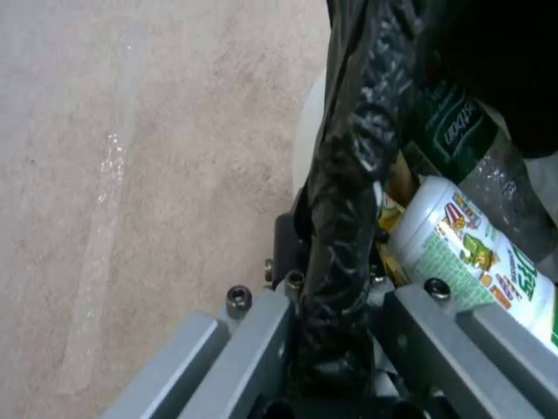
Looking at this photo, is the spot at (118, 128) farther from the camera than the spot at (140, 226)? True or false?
True
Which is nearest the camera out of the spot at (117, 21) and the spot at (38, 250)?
In this photo, of the spot at (117, 21) and the spot at (38, 250), the one closer to the camera is the spot at (38, 250).
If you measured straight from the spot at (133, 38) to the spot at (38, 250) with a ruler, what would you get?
The distance of the spot at (133, 38) from the spot at (38, 250) is about 40.2 centimeters.
